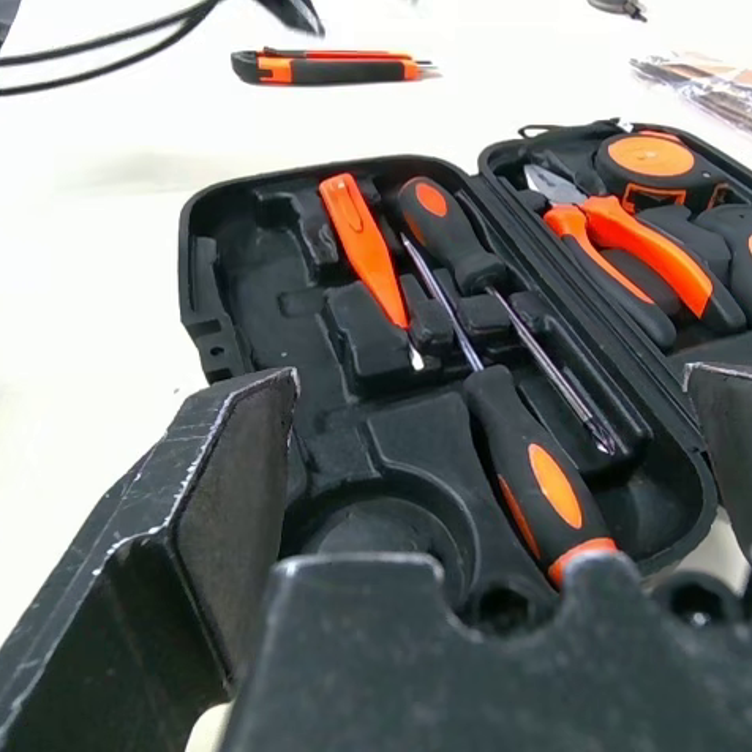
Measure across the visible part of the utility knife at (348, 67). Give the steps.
True span ≈ 15.2 cm
Edge pixels: (233, 67), (432, 67)
Span in pixels = 432 - 233 = 199 px
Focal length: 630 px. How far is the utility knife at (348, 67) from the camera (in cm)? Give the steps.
Depth = focal length * true span / span in pixels = 630 * 15.2 / 199 = 48.1 cm
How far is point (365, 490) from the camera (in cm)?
19.0
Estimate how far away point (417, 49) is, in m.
0.53
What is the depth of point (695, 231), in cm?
29.0
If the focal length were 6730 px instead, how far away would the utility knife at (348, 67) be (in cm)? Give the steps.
Depth = focal length * true span / span in pixels = 6730 * 15.2 / 199 = 514.1 cm
